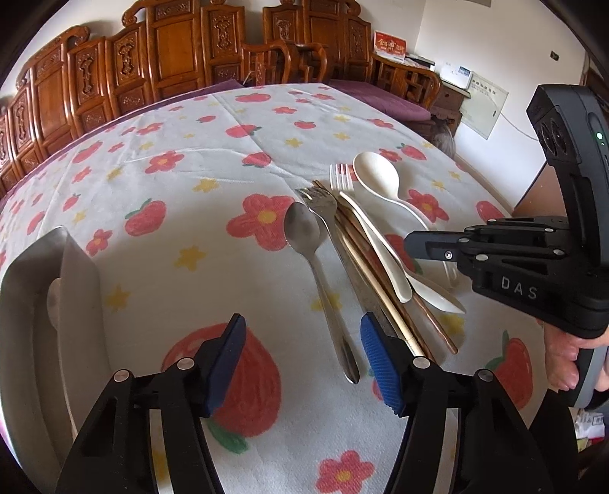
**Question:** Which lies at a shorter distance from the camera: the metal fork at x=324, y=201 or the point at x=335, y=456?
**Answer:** It looks like the point at x=335, y=456 is nearer.

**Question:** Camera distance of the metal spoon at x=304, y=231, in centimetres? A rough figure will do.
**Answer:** Estimated at 19 cm.

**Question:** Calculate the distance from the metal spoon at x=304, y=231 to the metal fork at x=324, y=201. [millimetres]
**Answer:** About 41 mm apart.

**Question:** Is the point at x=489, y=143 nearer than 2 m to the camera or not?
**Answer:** yes

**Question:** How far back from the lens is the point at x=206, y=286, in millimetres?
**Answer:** It's about 158 mm away.

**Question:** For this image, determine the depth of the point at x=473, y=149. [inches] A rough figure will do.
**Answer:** I'd estimate 48 in.

